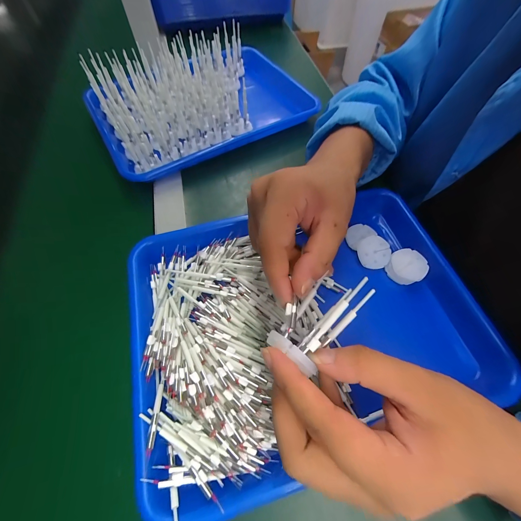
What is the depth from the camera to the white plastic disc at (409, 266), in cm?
26.8
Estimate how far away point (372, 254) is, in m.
0.274
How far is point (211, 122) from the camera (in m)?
0.350
